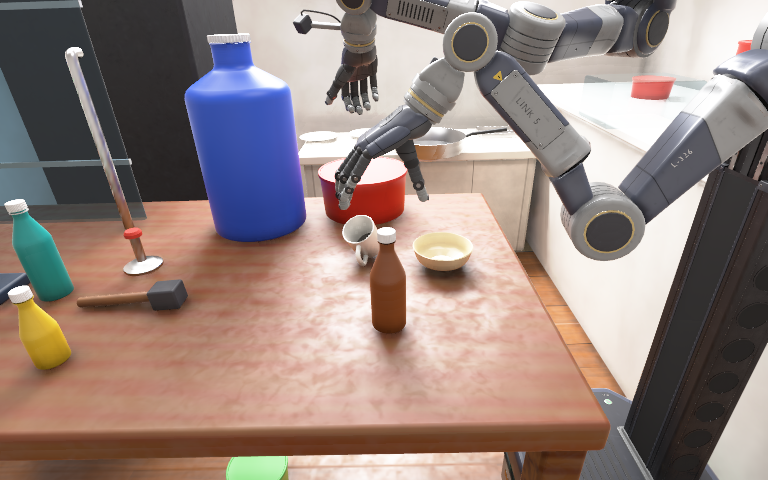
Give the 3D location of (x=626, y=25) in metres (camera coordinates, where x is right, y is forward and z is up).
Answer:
(0.442, 0.772, 0.391)

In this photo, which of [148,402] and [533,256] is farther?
[533,256]

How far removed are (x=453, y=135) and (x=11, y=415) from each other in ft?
7.22

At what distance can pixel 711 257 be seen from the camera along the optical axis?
0.84 m

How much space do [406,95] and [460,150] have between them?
1749 millimetres

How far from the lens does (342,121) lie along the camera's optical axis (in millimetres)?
3005

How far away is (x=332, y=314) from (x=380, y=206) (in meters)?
0.43

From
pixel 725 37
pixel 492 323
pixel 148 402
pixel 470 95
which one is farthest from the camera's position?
pixel 470 95

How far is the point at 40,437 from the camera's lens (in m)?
0.62

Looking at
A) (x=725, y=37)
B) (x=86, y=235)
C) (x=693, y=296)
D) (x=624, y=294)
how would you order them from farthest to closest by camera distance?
(x=725, y=37)
(x=624, y=294)
(x=86, y=235)
(x=693, y=296)

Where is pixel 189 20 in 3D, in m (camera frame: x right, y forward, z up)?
(-0.674, 1.470, 0.761)

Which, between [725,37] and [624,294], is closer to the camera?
[624,294]

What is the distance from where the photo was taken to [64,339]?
752 millimetres

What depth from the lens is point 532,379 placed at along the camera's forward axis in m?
0.68

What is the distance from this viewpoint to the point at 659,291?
4.540 feet

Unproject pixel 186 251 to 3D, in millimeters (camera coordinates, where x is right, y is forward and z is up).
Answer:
(-515, 1106, -30)

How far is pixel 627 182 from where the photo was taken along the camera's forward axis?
58.0 centimetres

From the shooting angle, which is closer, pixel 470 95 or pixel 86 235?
pixel 86 235

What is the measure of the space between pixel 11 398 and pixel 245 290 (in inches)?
16.30

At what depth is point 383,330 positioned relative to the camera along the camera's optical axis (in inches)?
31.04

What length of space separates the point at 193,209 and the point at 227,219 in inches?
12.41

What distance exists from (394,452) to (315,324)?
28.8 cm

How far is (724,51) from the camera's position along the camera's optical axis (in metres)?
2.16
